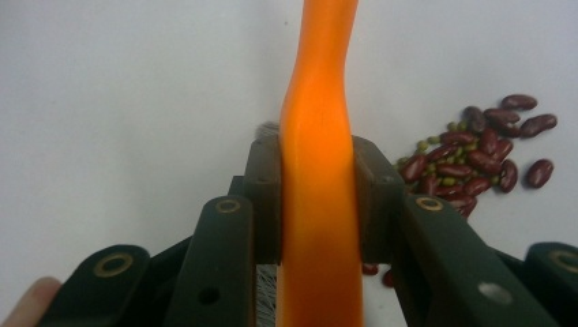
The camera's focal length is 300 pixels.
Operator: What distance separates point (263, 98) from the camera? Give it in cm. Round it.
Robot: 16 cm.
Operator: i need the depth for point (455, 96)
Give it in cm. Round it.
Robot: 15 cm.
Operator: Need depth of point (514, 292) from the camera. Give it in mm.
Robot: 48 mm.
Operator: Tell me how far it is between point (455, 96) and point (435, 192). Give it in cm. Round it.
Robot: 5 cm.
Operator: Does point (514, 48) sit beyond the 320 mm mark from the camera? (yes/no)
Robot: No.
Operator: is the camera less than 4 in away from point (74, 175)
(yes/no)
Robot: No.
